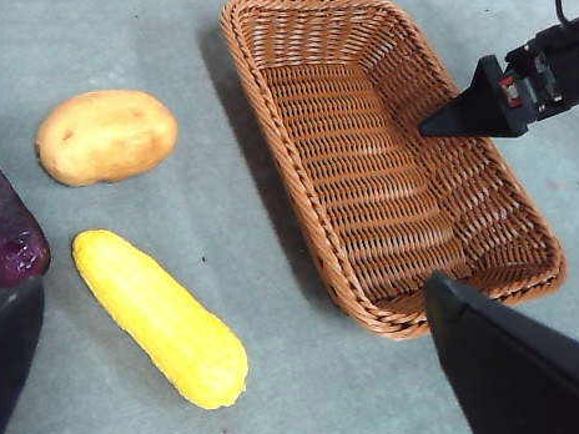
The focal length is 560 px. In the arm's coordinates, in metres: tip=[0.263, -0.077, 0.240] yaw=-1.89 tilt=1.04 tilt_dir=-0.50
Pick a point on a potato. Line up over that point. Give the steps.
Potato: at (109, 135)
Spot straight below the gripper: below the image
Offset right in the image: about -0.036 m
Offset up in the image: about 0.187 m
Image right, in the arm's axes = (cos(yaw), sin(yaw)) = (cos(-1.89), sin(-1.89)) = (-0.314, -0.949)
Image up, in the arm's axes = (-sin(yaw), cos(yaw)) = (0.949, -0.314)
Move = offset right * image right + offset up * image up = -0.036 * (-0.314, -0.949) + 0.187 * (0.949, -0.314) = (0.189, -0.025) m
New position = tip + move = (0.263, -0.077) + (0.189, -0.025) = (0.452, -0.102) m
Distance to move = sqrt(0.189^2 + (-0.025)^2) = 0.191 m
Lined up before moving (within 0.02 m)? 0.191 >= 0.02, so no
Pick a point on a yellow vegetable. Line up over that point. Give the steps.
Yellow vegetable: at (186, 341)
Spot straight below the gripper: below the image
Offset right in the image: about 0.026 m
Offset up in the image: about 0.062 m
Image right, in the arm's axes = (cos(yaw), sin(yaw)) = (cos(-1.89), sin(-1.89)) = (-0.314, -0.949)
Image up, in the arm's axes = (-sin(yaw), cos(yaw)) = (0.949, -0.314)
Move = offset right * image right + offset up * image up = 0.026 * (-0.314, -0.949) + 0.062 * (0.949, -0.314) = (0.051, -0.044) m
New position = tip + move = (0.263, -0.077) + (0.051, -0.044) = (0.314, -0.121) m
Distance to move = sqrt(0.051^2 + (-0.044)^2) = 0.067 m
Lined up before moving (within 0.02 m)? 0.067 >= 0.02, so no
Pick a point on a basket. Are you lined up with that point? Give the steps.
Basket: at (342, 75)
Spot straight below the gripper: below the image
Offset right in the image: about 0.168 m
Offset up in the image: about 0.347 m
Image right, in the arm's axes = (cos(yaw), sin(yaw)) = (cos(-1.89), sin(-1.89)) = (-0.314, -0.949)
Image up, in the arm's axes = (-sin(yaw), cos(yaw)) = (0.949, -0.314)
Move = offset right * image right + offset up * image up = 0.168 * (-0.314, -0.949) + 0.347 * (0.949, -0.314) = (0.277, -0.268) m
New position = tip + move = (0.263, -0.077) + (0.277, -0.268) = (0.540, -0.345) m
Distance to move = sqrt(0.277^2 + (-0.268)^2) = 0.385 m
Lined up (within 0.02 m)? 0.385 >= 0.02, so no
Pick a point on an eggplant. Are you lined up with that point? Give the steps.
Eggplant: at (0, 235)
Spot straight below the gripper: below the image
Offset right in the image: about -0.084 m
Offset up in the image: about 0.111 m
Image right, in the arm's axes = (cos(yaw), sin(yaw)) = (cos(-1.89), sin(-1.89)) = (-0.314, -0.949)
Image up, in the arm's axes = (-sin(yaw), cos(yaw)) = (0.949, -0.314)
Move = offset right * image right + offset up * image up = -0.084 * (-0.314, -0.949) + 0.111 * (0.949, -0.314) = (0.132, 0.045) m
New position = tip + move = (0.263, -0.077) + (0.132, 0.045) = (0.395, -0.032) m
Distance to move = sqrt(0.132^2 + 0.045^2) = 0.139 m
Lined up (within 0.02 m)? 0.139 >= 0.02, so no
